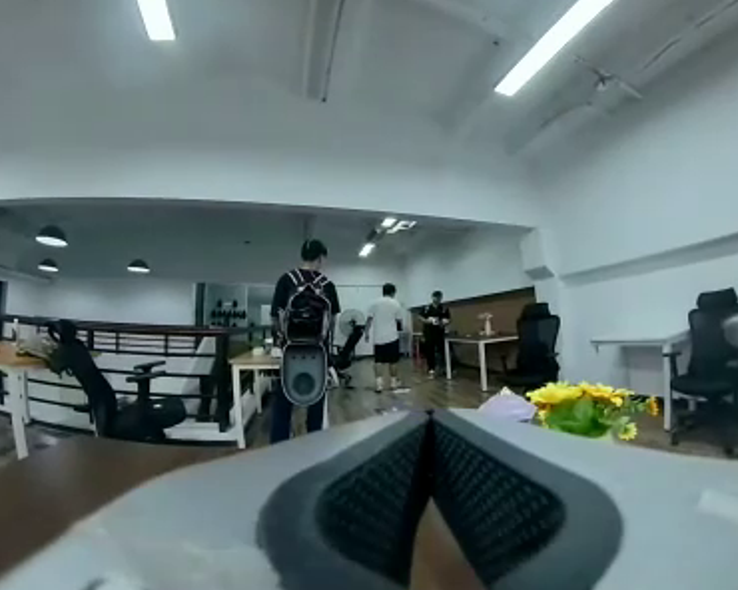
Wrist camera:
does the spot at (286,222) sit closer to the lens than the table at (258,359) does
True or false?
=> false
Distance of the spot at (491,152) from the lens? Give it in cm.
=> 312.7 cm
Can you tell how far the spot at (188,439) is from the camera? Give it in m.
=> 2.238 m
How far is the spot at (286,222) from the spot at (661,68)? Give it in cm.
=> 565.3 cm
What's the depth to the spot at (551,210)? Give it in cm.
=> 304.7 cm
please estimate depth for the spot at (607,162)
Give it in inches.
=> 87.5 in
